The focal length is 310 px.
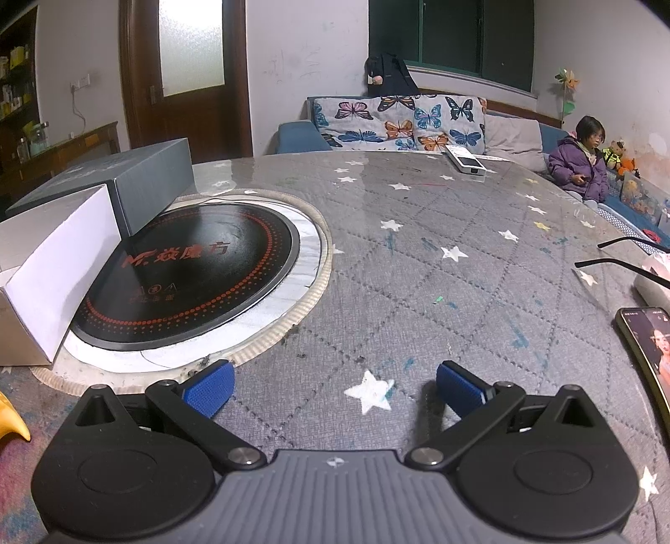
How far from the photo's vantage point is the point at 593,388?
0.136m

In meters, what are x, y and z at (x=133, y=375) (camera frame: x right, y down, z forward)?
(-0.119, 0.051, 0.151)

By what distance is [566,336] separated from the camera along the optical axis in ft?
0.562

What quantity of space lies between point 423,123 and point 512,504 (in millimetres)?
2043

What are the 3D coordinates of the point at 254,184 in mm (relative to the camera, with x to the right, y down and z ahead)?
(-107, -141, 391)

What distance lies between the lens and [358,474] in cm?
5.1

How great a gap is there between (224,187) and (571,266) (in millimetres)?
429

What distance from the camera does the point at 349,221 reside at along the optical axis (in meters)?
0.297

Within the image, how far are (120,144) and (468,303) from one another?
2.351 m

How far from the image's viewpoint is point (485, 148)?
1848 mm

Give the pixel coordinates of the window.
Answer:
[450,33]

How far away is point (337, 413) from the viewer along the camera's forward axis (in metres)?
0.139

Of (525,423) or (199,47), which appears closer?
(525,423)

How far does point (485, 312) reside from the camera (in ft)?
0.633

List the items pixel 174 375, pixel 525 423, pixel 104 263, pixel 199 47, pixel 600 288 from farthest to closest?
pixel 199 47
pixel 104 263
pixel 600 288
pixel 174 375
pixel 525 423

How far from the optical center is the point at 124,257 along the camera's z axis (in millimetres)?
262

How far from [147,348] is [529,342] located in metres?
0.245

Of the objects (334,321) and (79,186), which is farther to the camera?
(79,186)
